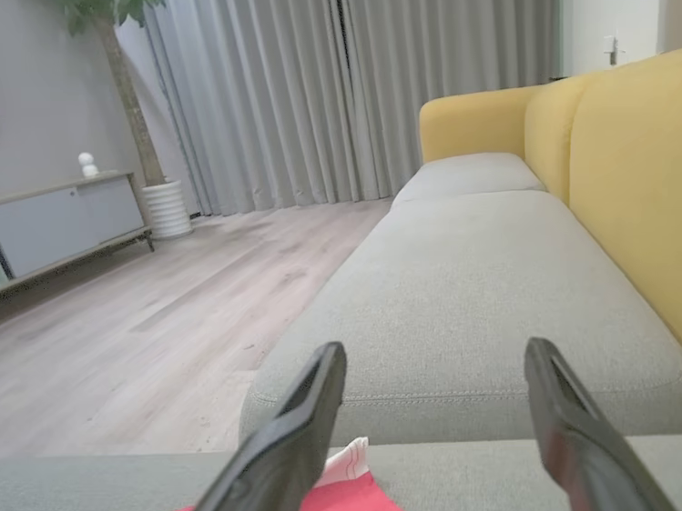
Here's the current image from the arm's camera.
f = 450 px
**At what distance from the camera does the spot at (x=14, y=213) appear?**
Approximately 2.26m

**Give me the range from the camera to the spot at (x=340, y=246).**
Approximately 2.45m

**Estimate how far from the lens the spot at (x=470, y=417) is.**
Approximately 0.45m

